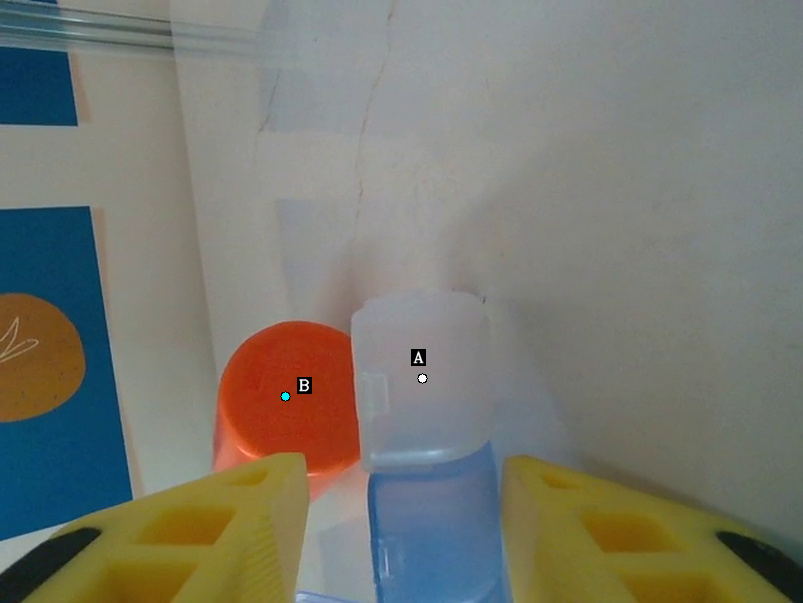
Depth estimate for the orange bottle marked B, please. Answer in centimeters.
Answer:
14.9 cm
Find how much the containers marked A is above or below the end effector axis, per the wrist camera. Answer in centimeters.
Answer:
Up 1.7 cm
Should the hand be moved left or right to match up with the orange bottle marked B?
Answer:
Left
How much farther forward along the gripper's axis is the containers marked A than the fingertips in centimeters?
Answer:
0.8 cm
